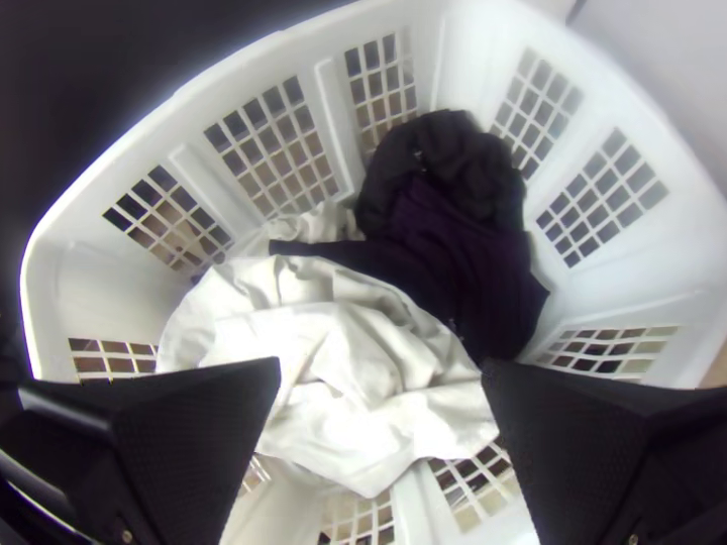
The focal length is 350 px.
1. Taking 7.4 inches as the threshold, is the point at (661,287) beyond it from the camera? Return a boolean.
True
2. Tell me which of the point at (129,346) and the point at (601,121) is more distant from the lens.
The point at (129,346).
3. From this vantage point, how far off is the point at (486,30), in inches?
Around 11.1 inches.
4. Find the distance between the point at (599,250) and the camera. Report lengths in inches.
Around 12.9 inches.
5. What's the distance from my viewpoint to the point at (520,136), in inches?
Around 14.0 inches.
